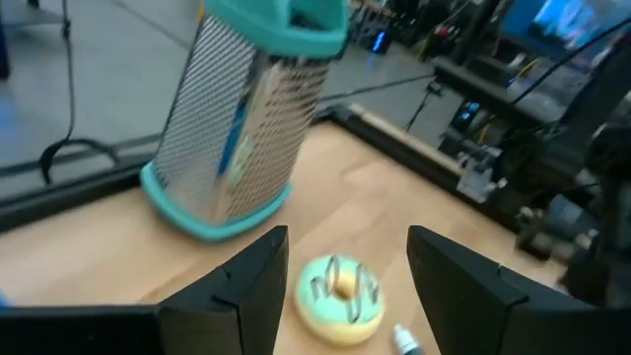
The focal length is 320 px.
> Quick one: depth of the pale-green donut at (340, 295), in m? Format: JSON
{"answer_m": 0.285}
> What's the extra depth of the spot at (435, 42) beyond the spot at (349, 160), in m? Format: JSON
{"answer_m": 5.143}
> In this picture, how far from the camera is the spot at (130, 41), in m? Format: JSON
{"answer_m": 2.813}
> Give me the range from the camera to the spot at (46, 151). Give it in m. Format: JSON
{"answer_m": 1.196}
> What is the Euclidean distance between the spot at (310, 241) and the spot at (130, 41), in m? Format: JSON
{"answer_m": 3.237}
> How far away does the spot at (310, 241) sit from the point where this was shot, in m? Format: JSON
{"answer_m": 0.358}
